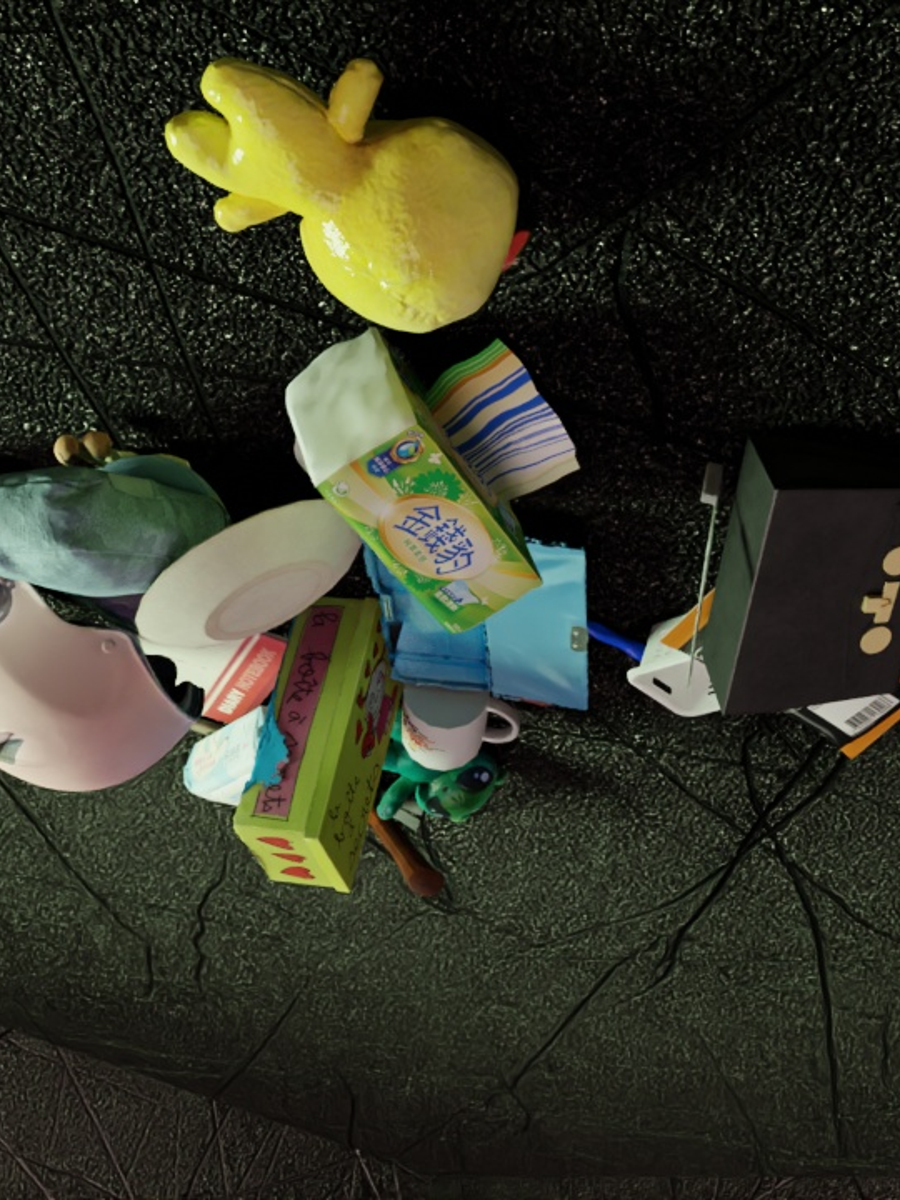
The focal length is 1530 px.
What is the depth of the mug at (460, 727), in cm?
134.9
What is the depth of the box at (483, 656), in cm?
120.7
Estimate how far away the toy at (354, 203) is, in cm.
80.8
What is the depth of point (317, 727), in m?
1.23
